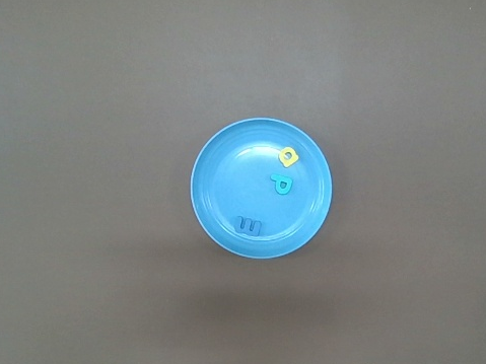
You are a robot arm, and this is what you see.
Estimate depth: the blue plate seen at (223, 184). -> The depth is 0.563 m.
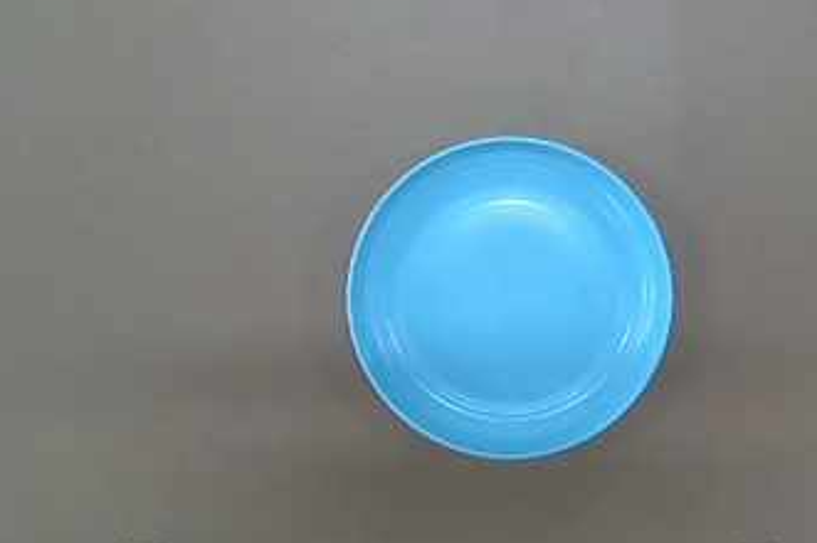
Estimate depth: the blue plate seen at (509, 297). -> The depth is 0.597 m.
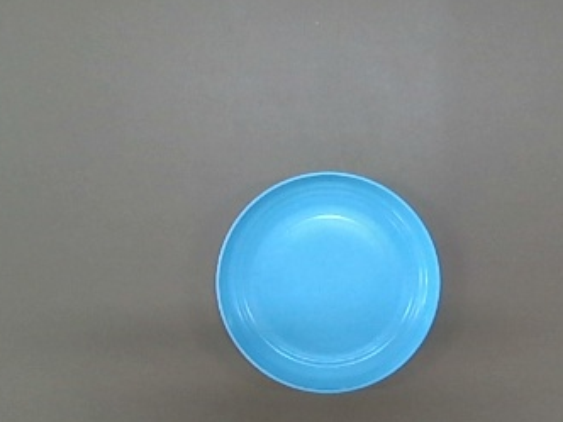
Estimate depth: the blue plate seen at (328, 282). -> The depth is 0.597 m.
